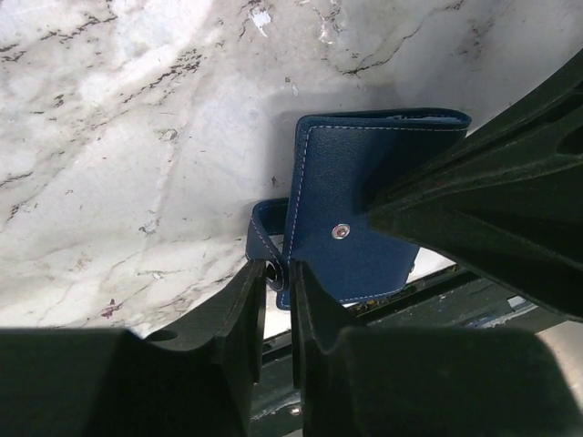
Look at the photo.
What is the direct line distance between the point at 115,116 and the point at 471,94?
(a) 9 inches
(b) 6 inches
(b)
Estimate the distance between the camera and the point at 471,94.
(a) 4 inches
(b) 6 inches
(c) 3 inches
(b)
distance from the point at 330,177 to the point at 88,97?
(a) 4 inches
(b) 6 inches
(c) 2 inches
(a)
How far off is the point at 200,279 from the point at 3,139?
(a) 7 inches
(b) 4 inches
(b)
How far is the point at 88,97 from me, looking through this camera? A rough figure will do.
5 inches.
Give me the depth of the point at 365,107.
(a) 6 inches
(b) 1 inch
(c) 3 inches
(a)
